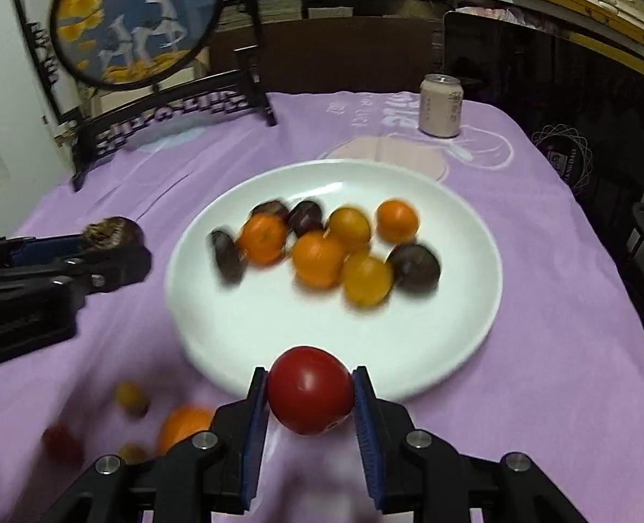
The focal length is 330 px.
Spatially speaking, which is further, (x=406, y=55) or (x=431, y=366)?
(x=406, y=55)

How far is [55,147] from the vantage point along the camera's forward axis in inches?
42.35

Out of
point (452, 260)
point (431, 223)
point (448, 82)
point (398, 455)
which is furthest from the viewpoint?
point (448, 82)

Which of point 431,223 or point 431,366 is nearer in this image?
point 431,366

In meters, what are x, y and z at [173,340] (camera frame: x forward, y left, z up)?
(0.235, 0.116, -0.060)

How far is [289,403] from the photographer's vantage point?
0.321ft

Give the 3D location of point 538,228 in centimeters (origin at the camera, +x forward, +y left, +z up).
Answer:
(28.5, -21.9, 3.9)

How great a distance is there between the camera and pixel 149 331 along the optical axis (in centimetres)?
24.1

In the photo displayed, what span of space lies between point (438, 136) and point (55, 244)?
484 millimetres

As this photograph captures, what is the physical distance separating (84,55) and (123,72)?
0.284 ft

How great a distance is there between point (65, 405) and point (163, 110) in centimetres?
51.8

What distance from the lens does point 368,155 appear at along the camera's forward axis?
408 mm

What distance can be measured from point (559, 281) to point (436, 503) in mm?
266

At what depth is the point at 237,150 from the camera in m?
0.462

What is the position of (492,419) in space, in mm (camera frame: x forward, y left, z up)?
(170, -107, -95)

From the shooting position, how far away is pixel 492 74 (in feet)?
8.160

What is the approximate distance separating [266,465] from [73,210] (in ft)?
1.593

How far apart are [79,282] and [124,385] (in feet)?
0.404

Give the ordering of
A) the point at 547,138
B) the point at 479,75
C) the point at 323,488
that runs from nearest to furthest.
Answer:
the point at 323,488 → the point at 547,138 → the point at 479,75

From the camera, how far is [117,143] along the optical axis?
1.707ft

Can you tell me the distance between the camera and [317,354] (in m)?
0.107

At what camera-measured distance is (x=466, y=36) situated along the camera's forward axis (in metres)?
2.357
